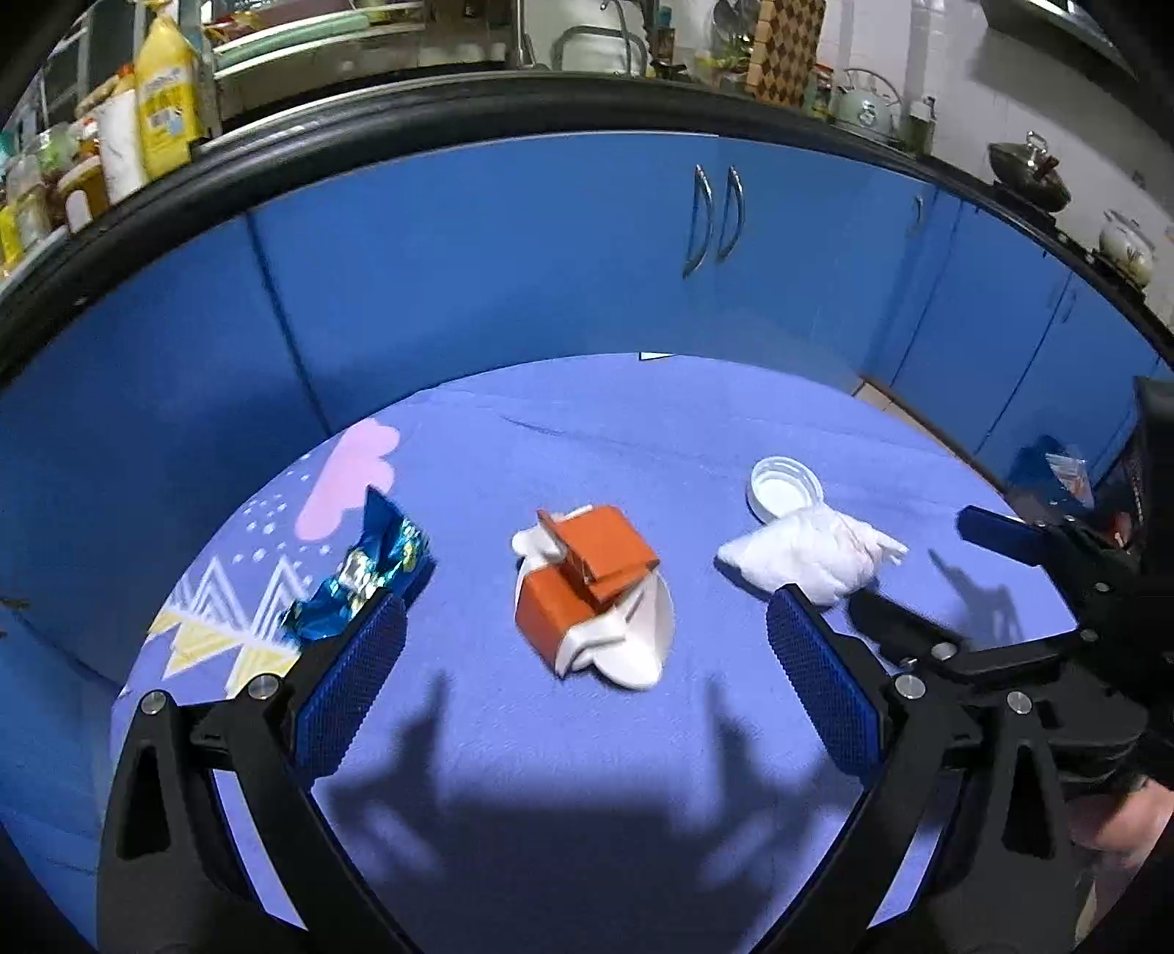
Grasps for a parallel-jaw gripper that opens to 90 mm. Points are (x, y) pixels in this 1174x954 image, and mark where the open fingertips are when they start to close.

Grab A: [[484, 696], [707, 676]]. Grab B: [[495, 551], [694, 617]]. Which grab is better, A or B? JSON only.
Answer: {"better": "B", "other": "slips"}

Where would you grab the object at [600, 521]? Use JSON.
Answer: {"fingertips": [[489, 590], [698, 613]]}

